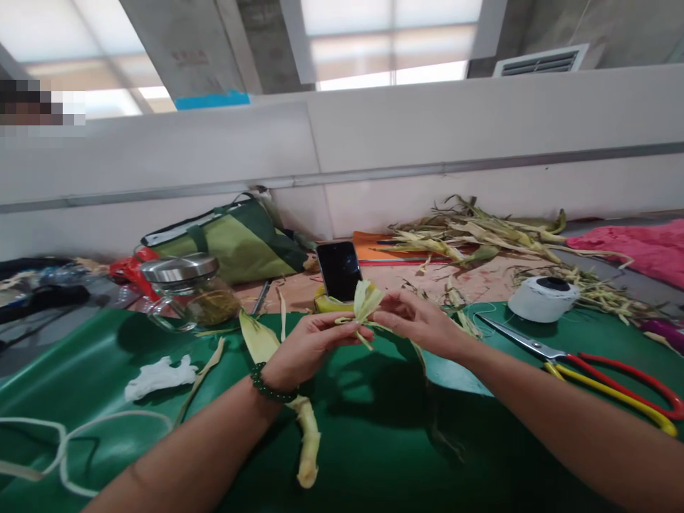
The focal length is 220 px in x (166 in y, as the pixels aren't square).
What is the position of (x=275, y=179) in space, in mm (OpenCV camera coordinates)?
(-174, -266, 588)

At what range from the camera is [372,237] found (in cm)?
72.9

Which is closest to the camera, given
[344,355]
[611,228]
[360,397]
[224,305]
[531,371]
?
[531,371]

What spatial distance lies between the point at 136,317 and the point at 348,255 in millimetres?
446

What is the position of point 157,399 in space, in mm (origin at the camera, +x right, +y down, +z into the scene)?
(-263, 270, 318)

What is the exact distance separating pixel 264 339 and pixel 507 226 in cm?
70.2

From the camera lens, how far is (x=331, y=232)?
0.749m

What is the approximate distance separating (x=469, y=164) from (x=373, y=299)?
1.944ft

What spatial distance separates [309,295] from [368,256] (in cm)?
23.4

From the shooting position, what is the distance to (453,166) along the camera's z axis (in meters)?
0.585

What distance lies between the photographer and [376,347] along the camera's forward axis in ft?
1.164

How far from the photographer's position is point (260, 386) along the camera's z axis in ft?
0.716

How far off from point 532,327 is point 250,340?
0.473 meters

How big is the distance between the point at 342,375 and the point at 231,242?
0.388 metres

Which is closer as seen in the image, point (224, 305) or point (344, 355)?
point (344, 355)

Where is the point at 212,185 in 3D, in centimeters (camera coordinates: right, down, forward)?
(-34.6, -25.0, 60.6)

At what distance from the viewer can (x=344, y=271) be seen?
42.3 cm

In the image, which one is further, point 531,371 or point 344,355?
point 344,355

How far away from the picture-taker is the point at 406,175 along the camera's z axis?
23.76 inches

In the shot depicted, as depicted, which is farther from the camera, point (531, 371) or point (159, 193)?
point (159, 193)

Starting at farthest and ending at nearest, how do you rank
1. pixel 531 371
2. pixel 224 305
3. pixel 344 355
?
pixel 224 305, pixel 344 355, pixel 531 371

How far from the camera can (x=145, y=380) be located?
0.328 meters

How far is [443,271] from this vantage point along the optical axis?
52.6 centimetres
